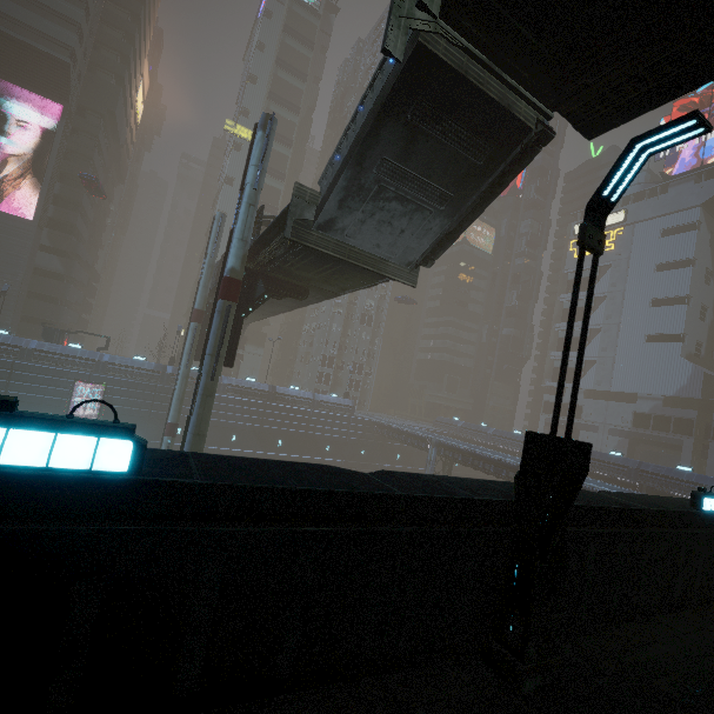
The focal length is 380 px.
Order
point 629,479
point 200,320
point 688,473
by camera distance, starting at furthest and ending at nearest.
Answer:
point 629,479, point 688,473, point 200,320

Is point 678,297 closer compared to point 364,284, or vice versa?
point 364,284

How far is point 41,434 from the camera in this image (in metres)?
2.85

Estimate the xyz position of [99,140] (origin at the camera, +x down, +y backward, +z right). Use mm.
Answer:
(-28526, -49816, -34108)

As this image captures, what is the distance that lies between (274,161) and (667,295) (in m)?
67.3

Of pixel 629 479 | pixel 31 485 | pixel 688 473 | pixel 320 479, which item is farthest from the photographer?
pixel 629 479

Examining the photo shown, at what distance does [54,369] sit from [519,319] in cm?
7789

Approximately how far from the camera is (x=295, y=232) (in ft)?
41.6

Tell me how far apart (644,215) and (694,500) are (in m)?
77.6

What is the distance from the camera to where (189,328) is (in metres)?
29.3

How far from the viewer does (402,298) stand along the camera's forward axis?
57035 millimetres

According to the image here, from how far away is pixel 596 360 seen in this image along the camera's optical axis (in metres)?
68.3

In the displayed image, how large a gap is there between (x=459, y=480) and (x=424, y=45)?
9.75 metres

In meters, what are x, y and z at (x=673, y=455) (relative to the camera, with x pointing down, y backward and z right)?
(14.58, -55.68, 46.35)

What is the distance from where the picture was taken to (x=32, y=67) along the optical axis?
139 ft

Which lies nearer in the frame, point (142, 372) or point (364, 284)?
point (364, 284)

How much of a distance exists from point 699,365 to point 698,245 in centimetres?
1885

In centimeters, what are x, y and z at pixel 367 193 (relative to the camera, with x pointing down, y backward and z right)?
(-516, -1203, 31)

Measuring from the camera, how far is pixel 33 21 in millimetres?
41120

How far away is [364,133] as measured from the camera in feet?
34.8

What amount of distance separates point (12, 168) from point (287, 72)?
45.4 meters

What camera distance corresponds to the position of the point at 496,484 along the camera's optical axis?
6.57 meters

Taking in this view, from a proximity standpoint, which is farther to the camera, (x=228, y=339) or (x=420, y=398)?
(x=420, y=398)
